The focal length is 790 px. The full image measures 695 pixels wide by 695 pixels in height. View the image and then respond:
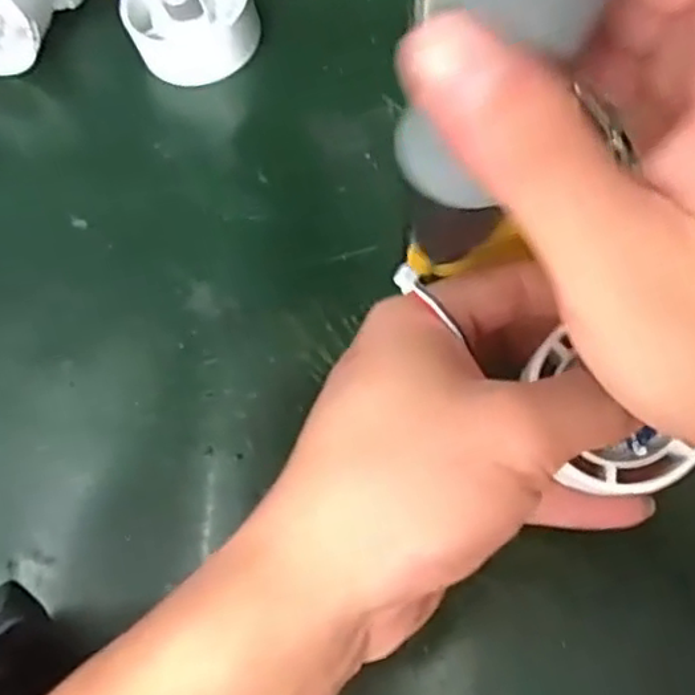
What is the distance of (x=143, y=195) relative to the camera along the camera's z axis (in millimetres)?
320

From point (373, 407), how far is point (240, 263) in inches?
4.99

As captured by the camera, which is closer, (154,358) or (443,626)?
(443,626)

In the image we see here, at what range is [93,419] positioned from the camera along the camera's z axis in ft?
0.91

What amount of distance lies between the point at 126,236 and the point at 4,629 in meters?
0.15

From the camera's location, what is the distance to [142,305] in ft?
0.98

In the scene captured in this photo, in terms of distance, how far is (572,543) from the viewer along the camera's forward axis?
0.25 m

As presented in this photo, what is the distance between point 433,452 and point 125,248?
0.18 meters

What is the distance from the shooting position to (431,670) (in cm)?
23.9

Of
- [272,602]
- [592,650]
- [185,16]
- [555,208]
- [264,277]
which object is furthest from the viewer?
[185,16]

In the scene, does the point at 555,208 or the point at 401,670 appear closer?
the point at 555,208

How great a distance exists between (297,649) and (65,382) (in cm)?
15.2

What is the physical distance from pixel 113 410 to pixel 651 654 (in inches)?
7.66

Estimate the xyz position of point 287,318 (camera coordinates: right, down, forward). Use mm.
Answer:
(-22, -10, 287)

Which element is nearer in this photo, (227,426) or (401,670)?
(401,670)

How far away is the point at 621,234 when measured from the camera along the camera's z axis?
0.461ft

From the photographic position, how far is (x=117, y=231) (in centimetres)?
31.4

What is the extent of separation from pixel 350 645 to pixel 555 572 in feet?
0.31

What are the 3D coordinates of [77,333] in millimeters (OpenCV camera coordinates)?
(-98, -5, 294)

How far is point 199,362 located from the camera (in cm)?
28.2

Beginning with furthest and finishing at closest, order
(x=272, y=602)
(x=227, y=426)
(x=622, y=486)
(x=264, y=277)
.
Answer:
(x=264, y=277) > (x=227, y=426) > (x=622, y=486) > (x=272, y=602)

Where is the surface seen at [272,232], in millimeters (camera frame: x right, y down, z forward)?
(-28, -43, 302)

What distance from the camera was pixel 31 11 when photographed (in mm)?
326
